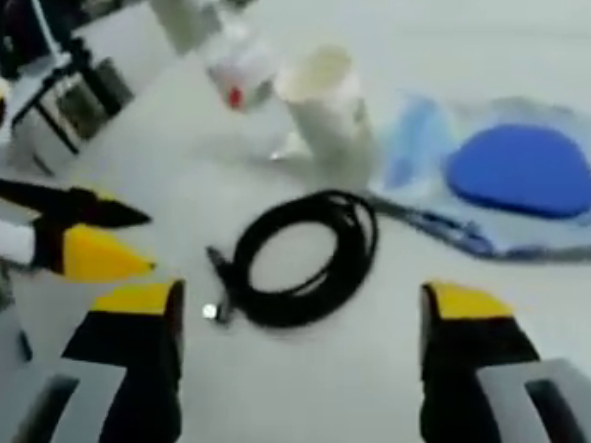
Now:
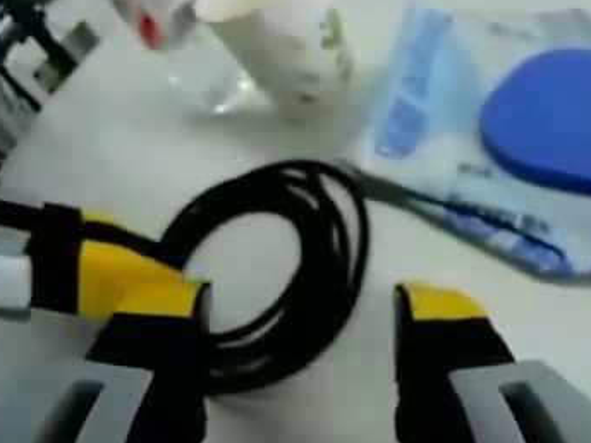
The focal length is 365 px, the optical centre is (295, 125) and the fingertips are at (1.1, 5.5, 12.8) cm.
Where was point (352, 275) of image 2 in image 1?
[366, 255]
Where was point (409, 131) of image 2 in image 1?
[403, 173]
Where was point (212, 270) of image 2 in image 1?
[273, 257]
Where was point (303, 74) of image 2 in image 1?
[339, 137]
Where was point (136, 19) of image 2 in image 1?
[227, 90]
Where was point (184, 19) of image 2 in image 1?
[262, 93]
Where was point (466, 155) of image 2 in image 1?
[436, 187]
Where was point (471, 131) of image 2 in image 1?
[441, 174]
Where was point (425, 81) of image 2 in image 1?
[415, 144]
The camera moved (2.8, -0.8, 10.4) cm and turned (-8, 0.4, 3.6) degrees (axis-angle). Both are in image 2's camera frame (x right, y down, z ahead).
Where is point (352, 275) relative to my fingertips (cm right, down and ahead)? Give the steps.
In image 1: (366, 255)
Lens distortion: small
Corrected for the turn = (366, 255) rotated by (8, -0.4, -3.6) degrees = (367, 195)
Shift in y = 195 − 275 = -80 px
Pixels from centre = 195 − 125 = 70 px
Depth = (focal length × move down − pixels from centre × move ahead) / shift = (365 × (-0.8) − 70 × 10.4) / (-80) = (-292 − 728) / (-80) = -1020 / (-80) = 12.8 cm
Right of the camera ≈ 2.2 cm
Down from the camera ≈ 5.7 cm
From the fingertips = (right, down, depth) − fingertips = (2.2, 5.7, 12.8) − (1.1, 5.5, 12.8) = (1.1, 0.2, 0.0) cm
Is that point where the fingertips would close? yes
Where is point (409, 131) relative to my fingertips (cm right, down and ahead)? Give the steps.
In image 1: (403, 173)
Lens distortion: too large to triangulate
Depth by eye ≈ 14.8 cm
Right of the camera ≈ 4.8 cm
Down from the camera ≈ 0.3 cm
From the fingertips = (right, down, depth) − fingertips = (4.8, 0.3, 14.8) − (1.1, 5.5, 12.8) = (3.7, -5.2, 2.0) cm
Is that point where the fingertips would close? no
